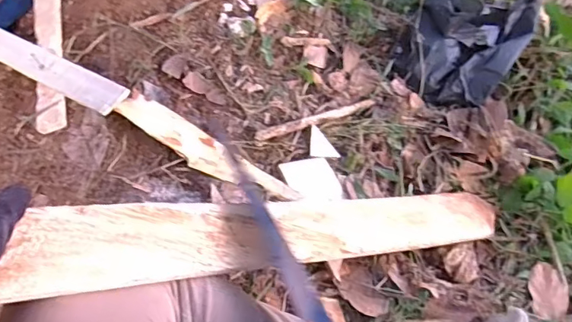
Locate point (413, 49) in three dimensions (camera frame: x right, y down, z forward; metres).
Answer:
(0.255, -0.222, 0.981)

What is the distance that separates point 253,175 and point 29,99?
376 millimetres

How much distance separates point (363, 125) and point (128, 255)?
20.98 inches

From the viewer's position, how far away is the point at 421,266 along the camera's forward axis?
781 millimetres

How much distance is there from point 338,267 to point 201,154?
27.4 centimetres

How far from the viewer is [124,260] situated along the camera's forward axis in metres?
0.493

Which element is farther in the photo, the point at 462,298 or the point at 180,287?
the point at 462,298

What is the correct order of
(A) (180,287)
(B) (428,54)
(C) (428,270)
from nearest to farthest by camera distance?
(A) (180,287) < (C) (428,270) < (B) (428,54)

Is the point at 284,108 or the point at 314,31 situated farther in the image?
the point at 314,31

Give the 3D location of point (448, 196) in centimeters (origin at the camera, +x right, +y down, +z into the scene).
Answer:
(28.7, 6.2, 86.9)

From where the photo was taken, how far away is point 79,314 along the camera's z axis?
0.444 meters

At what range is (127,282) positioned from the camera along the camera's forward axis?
48.1 cm

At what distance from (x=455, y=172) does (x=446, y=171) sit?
0.023 m

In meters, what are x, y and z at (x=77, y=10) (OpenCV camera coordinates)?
(-0.374, -0.271, 0.897)

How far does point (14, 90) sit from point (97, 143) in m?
0.195

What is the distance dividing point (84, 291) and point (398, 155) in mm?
600

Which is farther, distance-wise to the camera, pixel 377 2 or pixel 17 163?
pixel 377 2

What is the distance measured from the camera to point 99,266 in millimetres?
477

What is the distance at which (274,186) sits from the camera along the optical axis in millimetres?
792

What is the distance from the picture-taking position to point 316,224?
0.653 meters

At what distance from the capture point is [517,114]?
1.037 metres

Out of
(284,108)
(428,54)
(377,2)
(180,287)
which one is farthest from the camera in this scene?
(377,2)

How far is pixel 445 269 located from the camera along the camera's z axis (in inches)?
31.17
